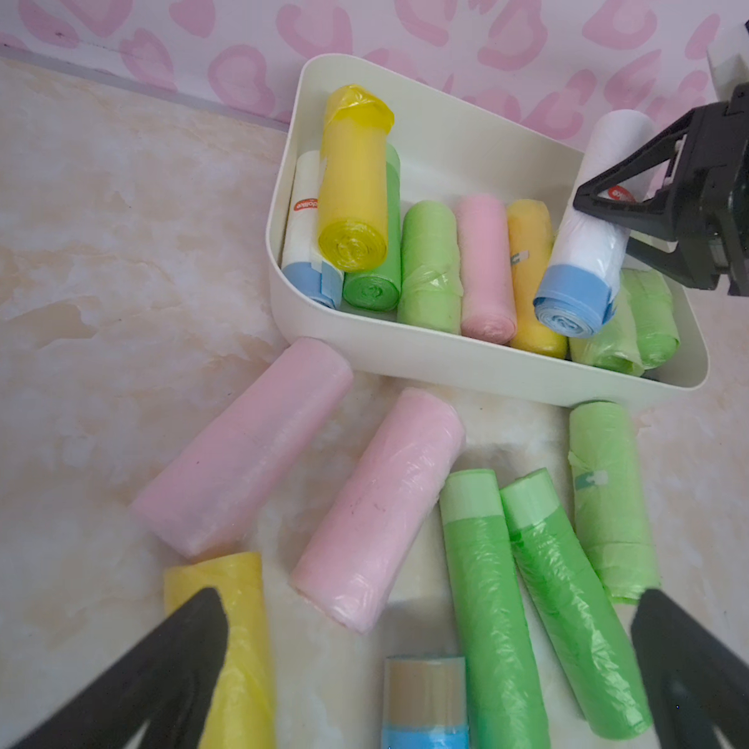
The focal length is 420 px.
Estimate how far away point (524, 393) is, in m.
0.333
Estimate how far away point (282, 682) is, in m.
0.222
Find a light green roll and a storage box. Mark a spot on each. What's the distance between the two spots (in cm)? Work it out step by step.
Light green roll: at (581, 622), depth ≈ 25.6 cm
Storage box: at (469, 151), depth ≈ 42.2 cm
Difference across the image ≈ 35.6 cm
Depth difference = 42.2 - 25.6 = 16.6 cm
Straight-line distance = sqrt(difference across the image^2 + depth difference^2) = sqrt(35.6^2 + 16.6^2) = 39.3 cm
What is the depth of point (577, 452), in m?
0.329
